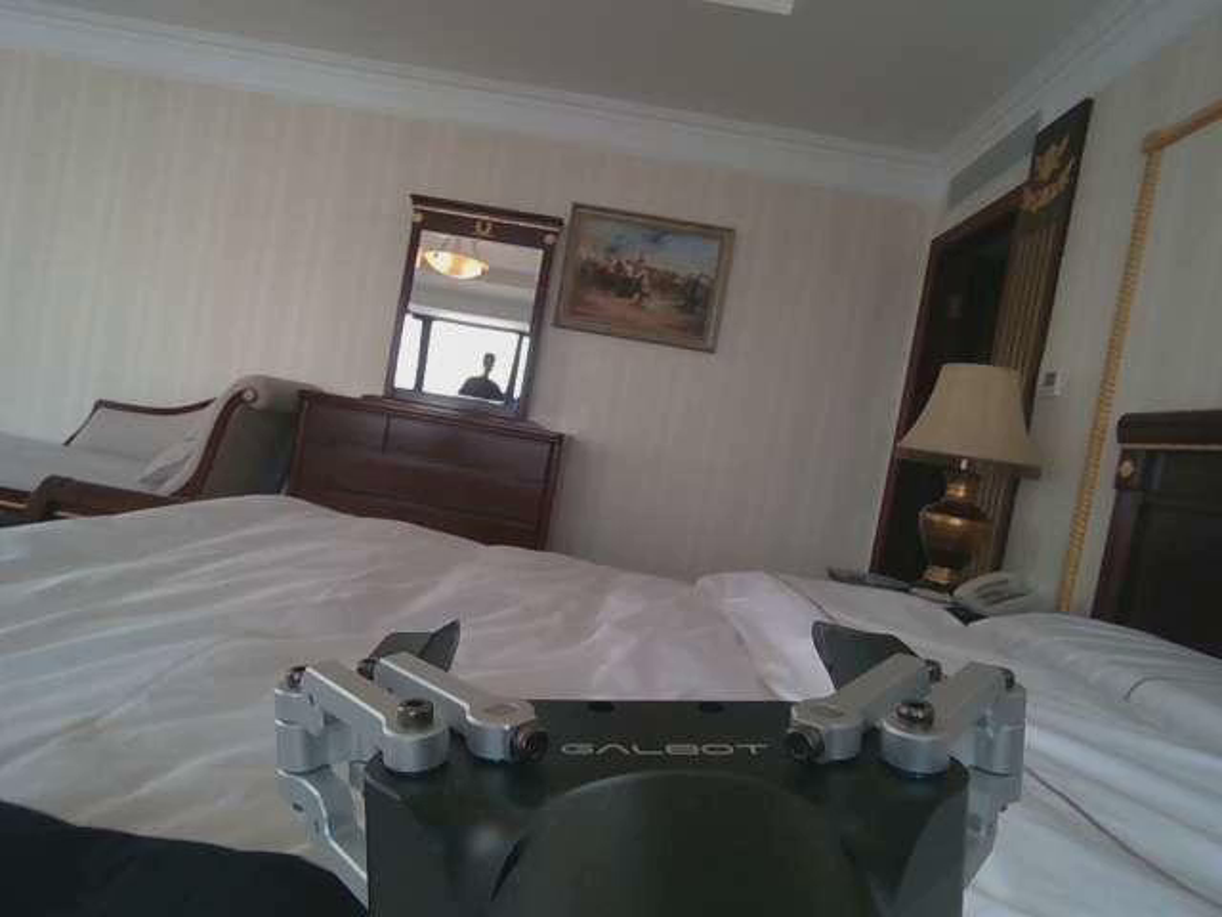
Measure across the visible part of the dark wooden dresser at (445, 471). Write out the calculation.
True size ≈ 113.7 cm
Opposite edges: (296, 447), (554, 490)
Size in pixels = √((554 - 296)² + (490 - 447)²) = 262 px
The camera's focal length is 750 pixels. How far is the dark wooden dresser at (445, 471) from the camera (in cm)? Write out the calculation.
Depth = focal length · true size / size in pixels = 750 · 113.7 / 262 = 325.5 cm
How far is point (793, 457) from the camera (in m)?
3.694
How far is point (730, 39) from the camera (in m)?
2.883
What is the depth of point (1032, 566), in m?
2.309
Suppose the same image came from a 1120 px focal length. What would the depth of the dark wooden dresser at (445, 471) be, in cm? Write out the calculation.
Depth = focal length · true size / size in pixels = 1120 · 113.7 / 262 = 486.0 cm
